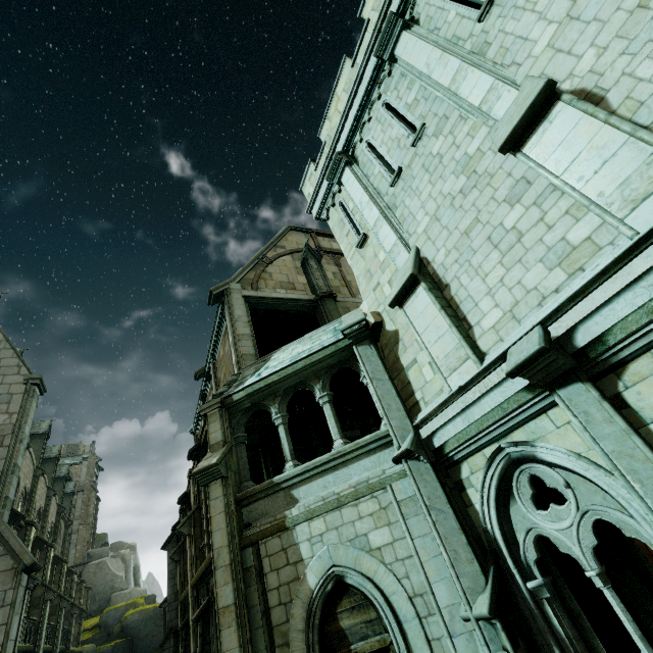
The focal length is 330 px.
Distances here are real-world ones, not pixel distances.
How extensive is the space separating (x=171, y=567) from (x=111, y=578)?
34999 mm

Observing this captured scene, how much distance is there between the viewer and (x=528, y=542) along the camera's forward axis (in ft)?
17.5

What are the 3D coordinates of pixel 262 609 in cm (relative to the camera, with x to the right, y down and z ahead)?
(-126, 561, 647)

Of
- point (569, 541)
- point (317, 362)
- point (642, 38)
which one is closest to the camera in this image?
point (642, 38)

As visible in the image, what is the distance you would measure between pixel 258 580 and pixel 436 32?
12545 mm

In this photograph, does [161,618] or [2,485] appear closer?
[2,485]

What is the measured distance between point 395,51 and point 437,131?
2870mm

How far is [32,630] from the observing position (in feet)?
65.4

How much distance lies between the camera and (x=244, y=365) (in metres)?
11.4

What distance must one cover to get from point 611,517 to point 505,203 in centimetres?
488

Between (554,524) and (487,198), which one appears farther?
(487,198)

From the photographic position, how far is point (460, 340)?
5777 millimetres

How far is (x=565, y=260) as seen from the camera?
182 inches

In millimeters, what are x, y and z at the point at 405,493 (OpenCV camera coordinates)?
(1588, 3351, 6559)

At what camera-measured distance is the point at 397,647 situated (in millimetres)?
5543

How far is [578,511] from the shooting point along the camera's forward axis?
469 centimetres

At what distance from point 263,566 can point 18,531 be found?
20.8 meters

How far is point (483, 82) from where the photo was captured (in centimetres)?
603

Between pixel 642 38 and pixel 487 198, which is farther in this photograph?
pixel 487 198

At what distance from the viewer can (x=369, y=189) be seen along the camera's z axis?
935cm

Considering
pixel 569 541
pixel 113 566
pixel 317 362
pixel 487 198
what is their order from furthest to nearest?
pixel 113 566 → pixel 317 362 → pixel 487 198 → pixel 569 541

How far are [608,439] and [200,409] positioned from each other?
8839mm

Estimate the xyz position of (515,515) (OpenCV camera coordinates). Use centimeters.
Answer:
(320, 320, 552)
